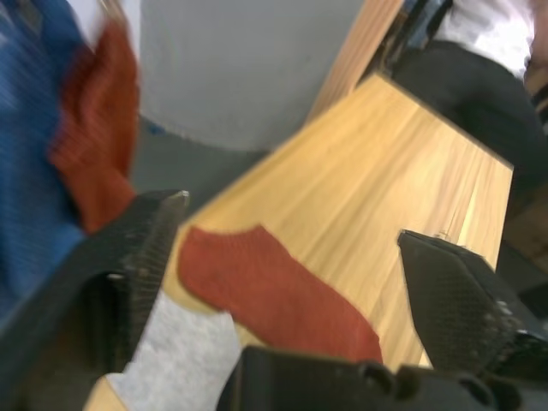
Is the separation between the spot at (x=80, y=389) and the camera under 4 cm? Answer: no
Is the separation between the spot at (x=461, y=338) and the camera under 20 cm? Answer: yes
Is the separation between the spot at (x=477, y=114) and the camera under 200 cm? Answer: yes
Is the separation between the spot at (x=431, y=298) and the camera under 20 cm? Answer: yes
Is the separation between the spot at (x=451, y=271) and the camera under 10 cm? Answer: yes
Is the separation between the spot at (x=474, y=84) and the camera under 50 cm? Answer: no
